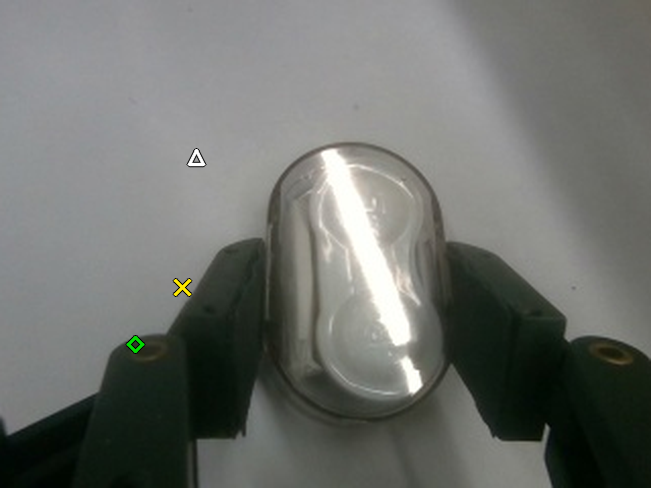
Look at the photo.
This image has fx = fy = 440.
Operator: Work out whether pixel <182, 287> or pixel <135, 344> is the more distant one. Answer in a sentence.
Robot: Pixel <182, 287> is further.
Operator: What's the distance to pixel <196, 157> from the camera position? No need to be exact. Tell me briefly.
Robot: Maybe 12 centimeters.
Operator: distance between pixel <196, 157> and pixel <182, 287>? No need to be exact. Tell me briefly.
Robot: 4 centimeters
